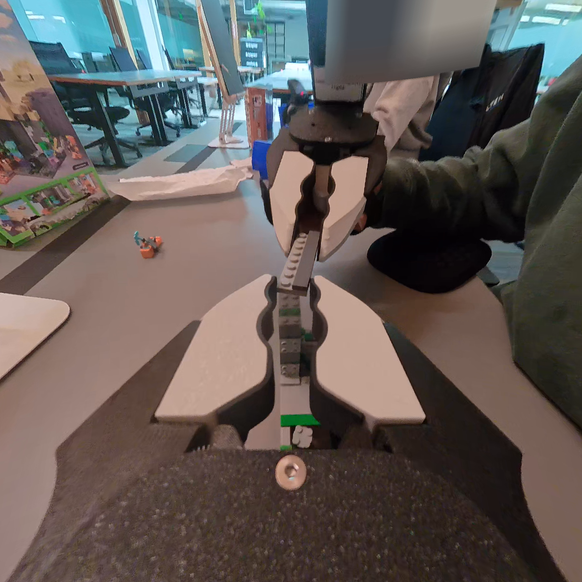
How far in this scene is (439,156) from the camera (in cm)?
95.7

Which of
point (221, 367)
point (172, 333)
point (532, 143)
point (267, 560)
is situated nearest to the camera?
point (267, 560)

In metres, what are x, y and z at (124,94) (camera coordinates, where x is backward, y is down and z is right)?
(-2.653, -1.979, -1.679)

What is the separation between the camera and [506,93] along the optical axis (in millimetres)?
727

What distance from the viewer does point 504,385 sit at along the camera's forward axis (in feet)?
0.733

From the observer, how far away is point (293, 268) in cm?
14.4

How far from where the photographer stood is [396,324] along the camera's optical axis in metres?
0.277

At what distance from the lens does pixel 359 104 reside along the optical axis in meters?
0.220

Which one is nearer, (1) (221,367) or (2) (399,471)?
(2) (399,471)

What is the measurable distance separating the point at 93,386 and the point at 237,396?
22.1 cm

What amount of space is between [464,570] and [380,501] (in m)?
0.013

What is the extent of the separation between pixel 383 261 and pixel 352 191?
18.5cm

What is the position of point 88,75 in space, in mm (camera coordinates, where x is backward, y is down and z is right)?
(-2640, -2148, -2018)

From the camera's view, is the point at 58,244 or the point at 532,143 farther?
the point at 58,244

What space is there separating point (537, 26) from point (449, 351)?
249.58 inches

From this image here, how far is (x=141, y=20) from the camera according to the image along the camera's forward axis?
15.482ft

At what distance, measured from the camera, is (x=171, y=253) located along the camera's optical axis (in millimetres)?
374

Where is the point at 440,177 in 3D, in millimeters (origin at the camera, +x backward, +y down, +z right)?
(-327, -145, 192)

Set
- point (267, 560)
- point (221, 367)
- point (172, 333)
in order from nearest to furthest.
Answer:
point (267, 560) < point (221, 367) < point (172, 333)

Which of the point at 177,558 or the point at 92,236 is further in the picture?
the point at 92,236

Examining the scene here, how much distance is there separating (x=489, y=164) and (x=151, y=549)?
1.479ft

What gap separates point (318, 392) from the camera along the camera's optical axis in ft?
0.229

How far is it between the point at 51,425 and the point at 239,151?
99.8 centimetres
